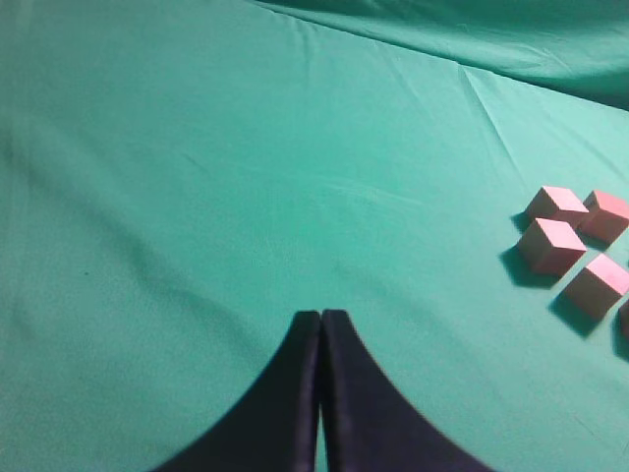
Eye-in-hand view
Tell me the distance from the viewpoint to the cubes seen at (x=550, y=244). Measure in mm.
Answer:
~332 mm
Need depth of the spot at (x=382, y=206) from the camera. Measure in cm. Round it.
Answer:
~36 cm
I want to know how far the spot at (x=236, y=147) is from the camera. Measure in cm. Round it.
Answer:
~37 cm
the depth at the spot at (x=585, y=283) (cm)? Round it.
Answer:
~33 cm
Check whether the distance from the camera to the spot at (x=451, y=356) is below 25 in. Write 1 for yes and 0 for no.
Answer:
1
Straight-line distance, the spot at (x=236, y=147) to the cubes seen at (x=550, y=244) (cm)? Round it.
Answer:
~24 cm
